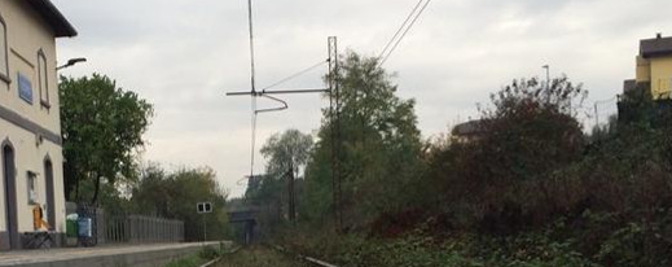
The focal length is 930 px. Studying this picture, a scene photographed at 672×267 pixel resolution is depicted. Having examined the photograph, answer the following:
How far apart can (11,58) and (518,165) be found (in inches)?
611

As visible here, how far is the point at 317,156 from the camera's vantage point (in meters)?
77.6

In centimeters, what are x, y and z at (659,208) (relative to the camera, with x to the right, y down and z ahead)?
(394, 92, 1203)

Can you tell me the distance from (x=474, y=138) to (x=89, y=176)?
4105 cm

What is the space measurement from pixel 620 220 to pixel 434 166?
12.7 m

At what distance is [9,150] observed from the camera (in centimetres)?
2691

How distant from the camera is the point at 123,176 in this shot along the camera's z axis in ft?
205

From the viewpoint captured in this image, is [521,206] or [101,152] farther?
[101,152]

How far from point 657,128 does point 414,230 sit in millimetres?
7753

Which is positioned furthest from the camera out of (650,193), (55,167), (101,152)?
(101,152)

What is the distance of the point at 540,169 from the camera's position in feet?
68.6

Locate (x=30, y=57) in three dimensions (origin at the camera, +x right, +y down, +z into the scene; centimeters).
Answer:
(-1034, -259, 3082)

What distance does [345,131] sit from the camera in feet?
244

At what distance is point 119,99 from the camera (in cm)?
5760

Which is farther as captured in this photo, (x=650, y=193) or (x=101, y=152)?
(x=101, y=152)

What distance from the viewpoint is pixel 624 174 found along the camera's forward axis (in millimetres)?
15742

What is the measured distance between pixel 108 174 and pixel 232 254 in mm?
25951

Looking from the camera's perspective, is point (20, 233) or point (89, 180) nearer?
point (20, 233)

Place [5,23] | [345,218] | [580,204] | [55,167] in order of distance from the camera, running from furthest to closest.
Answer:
[345,218], [55,167], [5,23], [580,204]

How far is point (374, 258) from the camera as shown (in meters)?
18.4

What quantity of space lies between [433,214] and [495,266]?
39.0ft

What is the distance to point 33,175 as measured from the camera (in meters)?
30.1

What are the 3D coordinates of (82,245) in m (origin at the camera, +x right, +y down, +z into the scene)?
(-10.12, 4.48, 36.39)
